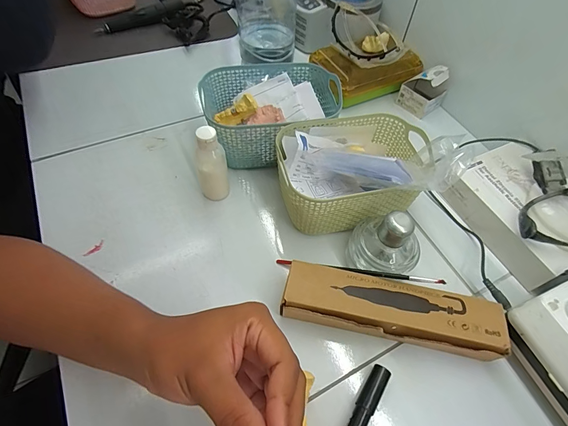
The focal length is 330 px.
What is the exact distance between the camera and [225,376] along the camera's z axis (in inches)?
7.59

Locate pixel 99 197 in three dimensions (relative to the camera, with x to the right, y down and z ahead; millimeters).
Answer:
(-230, -19, 427)

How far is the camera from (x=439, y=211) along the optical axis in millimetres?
411

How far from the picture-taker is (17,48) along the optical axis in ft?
2.34

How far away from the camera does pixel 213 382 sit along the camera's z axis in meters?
0.19

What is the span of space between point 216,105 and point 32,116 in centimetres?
37.6

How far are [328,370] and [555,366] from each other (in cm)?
19.9

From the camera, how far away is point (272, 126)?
380 mm

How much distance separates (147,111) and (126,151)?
0.783 ft

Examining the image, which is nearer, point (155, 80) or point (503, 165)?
point (503, 165)

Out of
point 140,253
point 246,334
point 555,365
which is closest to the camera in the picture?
point 246,334

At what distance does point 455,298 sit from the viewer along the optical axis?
1.035 ft

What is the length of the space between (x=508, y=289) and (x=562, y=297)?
7.6 centimetres

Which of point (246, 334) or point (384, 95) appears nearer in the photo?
point (246, 334)

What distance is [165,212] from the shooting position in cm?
40.9

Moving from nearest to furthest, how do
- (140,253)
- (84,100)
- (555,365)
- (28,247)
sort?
(555,365), (28,247), (140,253), (84,100)

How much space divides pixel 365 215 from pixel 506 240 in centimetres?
17.2

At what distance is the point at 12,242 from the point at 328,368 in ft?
1.04

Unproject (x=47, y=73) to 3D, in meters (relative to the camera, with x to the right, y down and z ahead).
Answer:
(-0.386, -0.229, 0.563)

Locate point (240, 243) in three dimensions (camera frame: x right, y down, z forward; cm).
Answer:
(-4.9, 3.6, 38.2)

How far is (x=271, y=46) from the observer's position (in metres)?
0.50

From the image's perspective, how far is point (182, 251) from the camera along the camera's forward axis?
381 mm

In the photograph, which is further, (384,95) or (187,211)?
(384,95)
